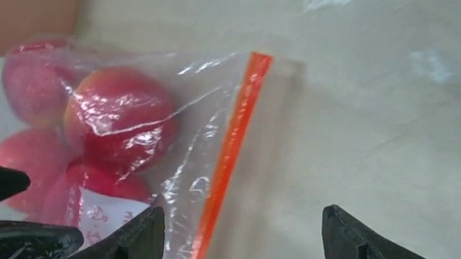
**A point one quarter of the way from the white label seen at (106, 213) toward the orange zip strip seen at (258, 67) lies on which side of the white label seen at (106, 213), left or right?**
Right.

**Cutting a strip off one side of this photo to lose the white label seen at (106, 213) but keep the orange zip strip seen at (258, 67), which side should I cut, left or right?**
Left.

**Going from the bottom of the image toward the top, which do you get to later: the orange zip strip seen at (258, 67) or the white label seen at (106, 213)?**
The orange zip strip.

